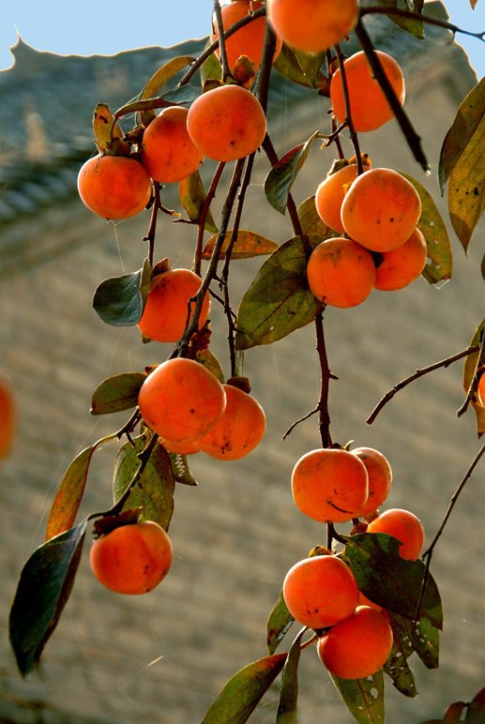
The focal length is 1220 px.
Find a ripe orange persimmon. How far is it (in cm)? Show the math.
Location: (181, 400)
Opposite edges: (139, 393), (224, 407)
Size in pixels = √((224 − 139)² + (407 − 393)²) = 86 px
Real size ≈ 6.0 cm
Depth = focal length × real size ÷ size in pixels = 1220 × 6.0 ÷ 86 = 85.1 cm
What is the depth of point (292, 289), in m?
1.019
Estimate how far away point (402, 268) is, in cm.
98.9
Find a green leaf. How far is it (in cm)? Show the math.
Location: (42, 595)
Opposite edges: (20, 671), (83, 520)
Size in pixels = √((83 − 20)² + (671 − 520)²) = 164 px
Real size ≈ 10.9 cm
Depth = focal length × real size ÷ size in pixels = 1220 × 10.9 ÷ 164 = 81.1 cm
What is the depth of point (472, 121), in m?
1.064
